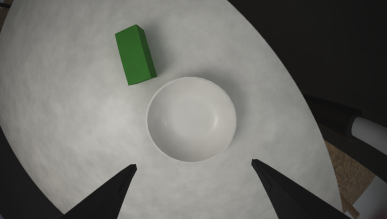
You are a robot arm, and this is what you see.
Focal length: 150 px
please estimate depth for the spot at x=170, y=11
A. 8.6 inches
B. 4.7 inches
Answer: A.
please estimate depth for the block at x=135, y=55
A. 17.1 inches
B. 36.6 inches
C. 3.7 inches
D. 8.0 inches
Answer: D.
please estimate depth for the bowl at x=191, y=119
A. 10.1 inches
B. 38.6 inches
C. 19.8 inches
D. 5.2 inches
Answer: A.
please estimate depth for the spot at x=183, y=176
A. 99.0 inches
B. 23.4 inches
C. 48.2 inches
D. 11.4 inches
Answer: D.
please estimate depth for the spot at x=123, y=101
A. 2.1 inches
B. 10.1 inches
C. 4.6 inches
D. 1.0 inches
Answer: B.
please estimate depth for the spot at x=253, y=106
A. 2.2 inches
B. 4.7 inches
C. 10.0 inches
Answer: C.
